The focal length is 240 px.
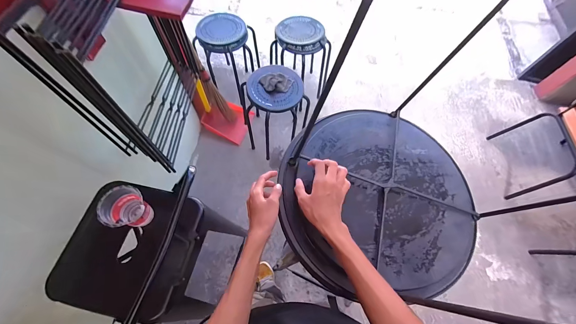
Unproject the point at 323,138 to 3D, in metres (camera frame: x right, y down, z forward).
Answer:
(0.088, -0.058, 0.604)

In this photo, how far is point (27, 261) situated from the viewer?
2.480 feet

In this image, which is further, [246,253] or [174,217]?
[174,217]

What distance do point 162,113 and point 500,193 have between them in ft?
6.39

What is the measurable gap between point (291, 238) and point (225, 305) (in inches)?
7.76

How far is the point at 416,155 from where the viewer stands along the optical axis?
0.61 m

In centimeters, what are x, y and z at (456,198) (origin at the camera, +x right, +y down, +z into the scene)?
(39.8, 8.6, 57.6)

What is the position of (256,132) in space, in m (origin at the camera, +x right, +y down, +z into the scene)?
(-0.215, -0.195, 1.645)

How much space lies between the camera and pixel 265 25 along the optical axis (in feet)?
7.50

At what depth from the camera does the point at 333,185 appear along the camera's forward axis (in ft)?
1.54

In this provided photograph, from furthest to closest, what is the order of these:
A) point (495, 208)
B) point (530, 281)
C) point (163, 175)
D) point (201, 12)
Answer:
point (201, 12) > point (495, 208) > point (530, 281) > point (163, 175)

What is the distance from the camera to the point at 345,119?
0.64m

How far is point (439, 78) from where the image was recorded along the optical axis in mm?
1883

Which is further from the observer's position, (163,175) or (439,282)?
(163,175)

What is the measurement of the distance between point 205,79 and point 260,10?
1560 mm

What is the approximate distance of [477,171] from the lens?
62.78 inches

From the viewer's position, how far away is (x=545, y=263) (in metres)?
1.33

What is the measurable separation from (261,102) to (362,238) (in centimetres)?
85.0

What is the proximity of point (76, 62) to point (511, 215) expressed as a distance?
2.08 meters

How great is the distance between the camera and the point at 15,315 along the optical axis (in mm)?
743

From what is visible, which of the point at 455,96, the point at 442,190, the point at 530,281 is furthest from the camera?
the point at 455,96

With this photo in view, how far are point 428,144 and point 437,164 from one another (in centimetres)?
5.8

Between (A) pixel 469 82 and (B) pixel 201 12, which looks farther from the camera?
(B) pixel 201 12
